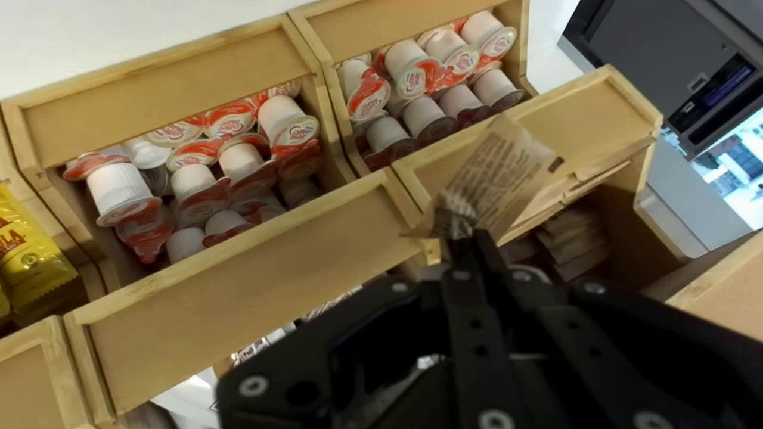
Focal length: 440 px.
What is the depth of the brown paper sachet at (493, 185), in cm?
15.2
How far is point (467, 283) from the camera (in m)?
0.126
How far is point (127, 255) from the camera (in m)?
0.288
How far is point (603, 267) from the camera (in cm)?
33.1
